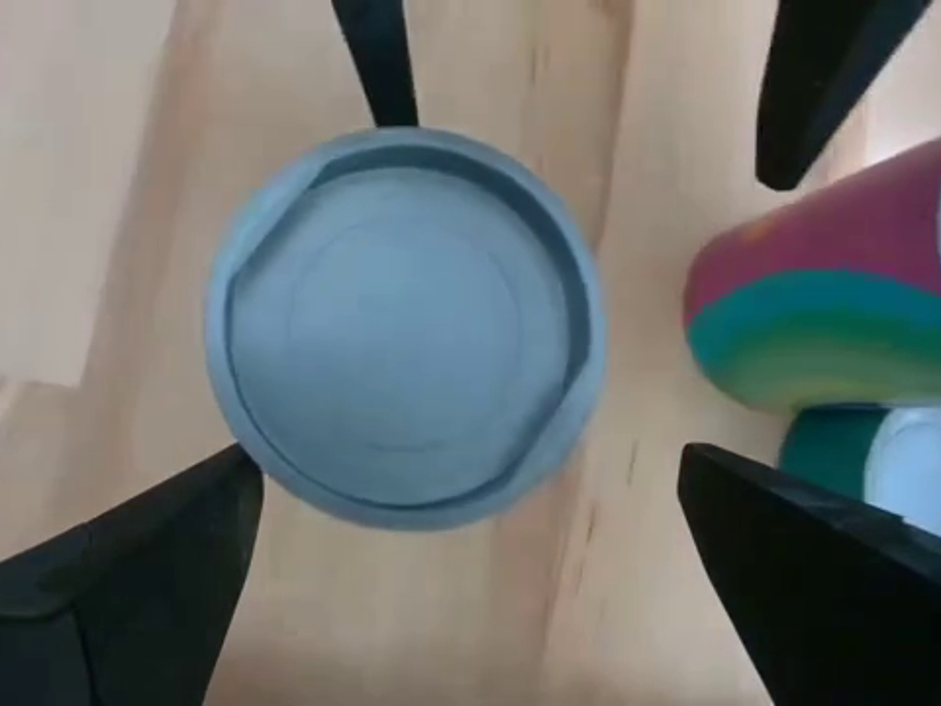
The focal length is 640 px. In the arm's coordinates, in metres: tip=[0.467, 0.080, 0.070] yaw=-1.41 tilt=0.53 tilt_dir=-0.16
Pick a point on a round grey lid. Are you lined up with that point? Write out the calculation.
Round grey lid: at (406, 322)
Spot straight below the gripper: (482, 465)
Gap right in the picture ≈ -0.013 m
Gap up in the picture ≈ 0.023 m
Picture right, in the arm's axes = (cos(yaw), sin(yaw)) = (cos(-1.41), sin(-1.41)) = (0.160, -0.987)
Picture up, in the arm's axes = (-sin(yaw), cos(yaw)) = (0.987, 0.160)
Move = gap right × picture right + gap up × picture up = -0.013 × (0.160, -0.987) + 0.023 × (0.987, 0.160) = (0.021, 0.017) m
Goal = tip + move = (0.467, 0.080) + (0.021, 0.017) = (0.488, 0.097) m
Distance to move = √(0.021² + 0.017²) = 0.027 m
Lined up (within 0.02 m)? 0.027 ≥ 0.02, so no
